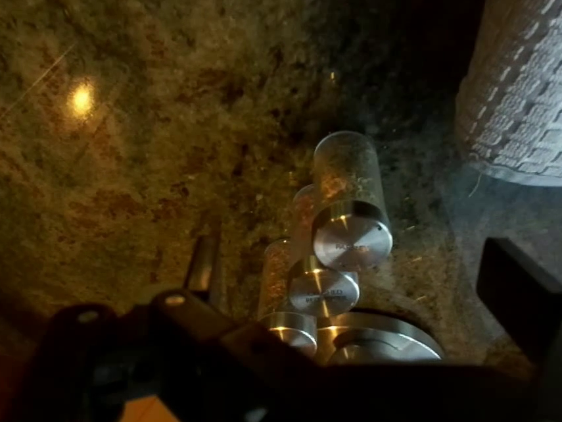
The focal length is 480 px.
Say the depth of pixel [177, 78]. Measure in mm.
309 mm

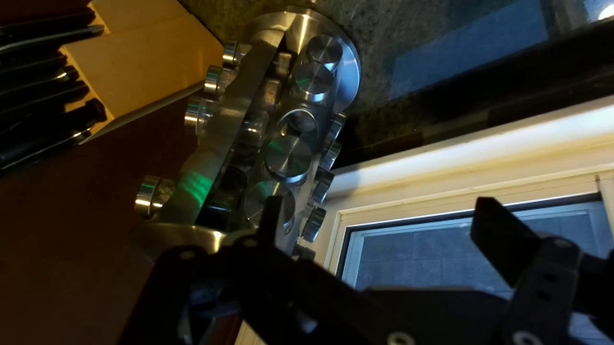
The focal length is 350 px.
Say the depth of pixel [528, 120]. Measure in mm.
441 mm

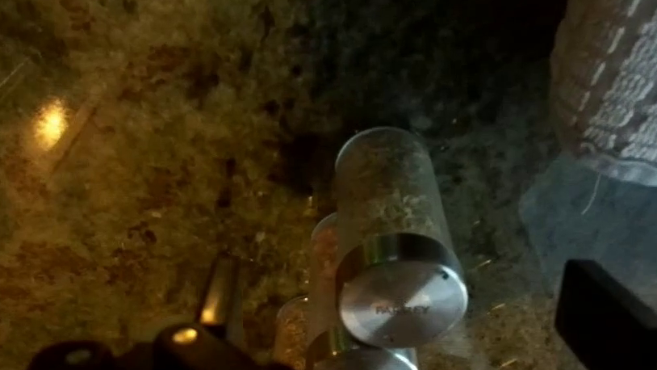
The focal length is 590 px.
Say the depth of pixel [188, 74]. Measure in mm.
252 mm

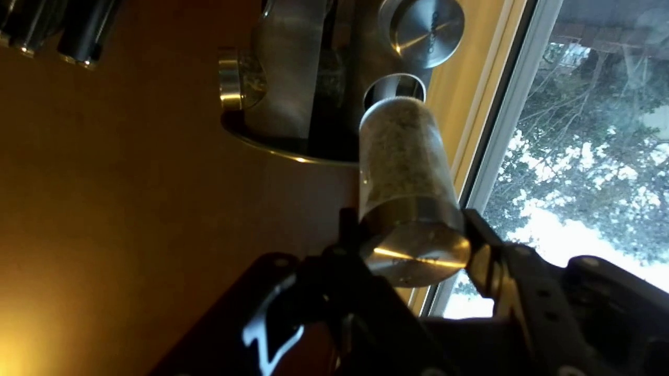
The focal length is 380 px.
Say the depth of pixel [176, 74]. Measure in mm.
464 mm

